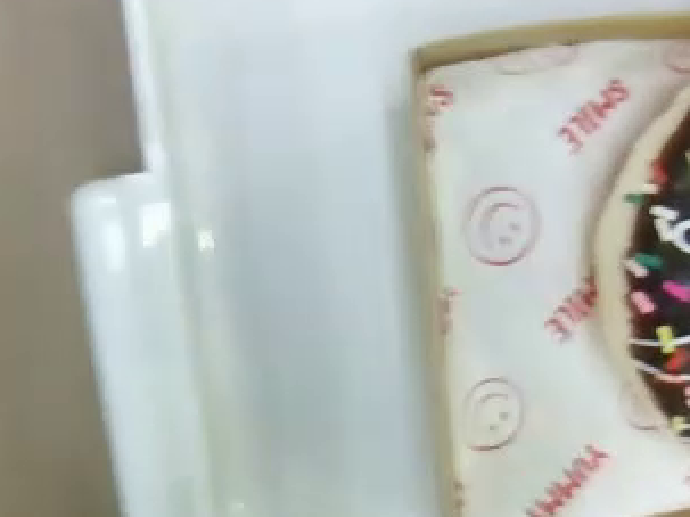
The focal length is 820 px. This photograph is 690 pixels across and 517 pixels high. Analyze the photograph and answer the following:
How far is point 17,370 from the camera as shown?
0.18 m

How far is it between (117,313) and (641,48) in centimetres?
12.6

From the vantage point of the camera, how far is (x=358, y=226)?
18.3cm

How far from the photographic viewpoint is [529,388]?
194 mm

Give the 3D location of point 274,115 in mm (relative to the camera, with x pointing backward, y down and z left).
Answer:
(-176, -31, 15)

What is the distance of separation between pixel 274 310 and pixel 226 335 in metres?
0.01

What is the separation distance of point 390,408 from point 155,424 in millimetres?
55

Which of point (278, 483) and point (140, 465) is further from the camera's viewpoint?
point (278, 483)

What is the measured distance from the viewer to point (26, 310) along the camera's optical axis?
183mm

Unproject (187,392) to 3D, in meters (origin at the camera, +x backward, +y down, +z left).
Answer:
(-0.168, 0.028, 0.033)

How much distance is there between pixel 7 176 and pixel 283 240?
65 mm

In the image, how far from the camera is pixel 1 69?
174 millimetres

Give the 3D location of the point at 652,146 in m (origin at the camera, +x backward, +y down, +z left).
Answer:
(-0.170, -0.025, -0.067)

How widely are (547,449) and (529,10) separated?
0.10m

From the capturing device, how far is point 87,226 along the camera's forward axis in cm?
15.5

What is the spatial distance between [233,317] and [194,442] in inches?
1.13

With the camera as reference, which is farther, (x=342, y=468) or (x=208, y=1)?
(x=342, y=468)

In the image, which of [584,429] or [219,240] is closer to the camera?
[219,240]

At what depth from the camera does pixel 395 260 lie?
18.5 cm

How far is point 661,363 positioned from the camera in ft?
0.54

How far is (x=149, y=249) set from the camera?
6.29 inches
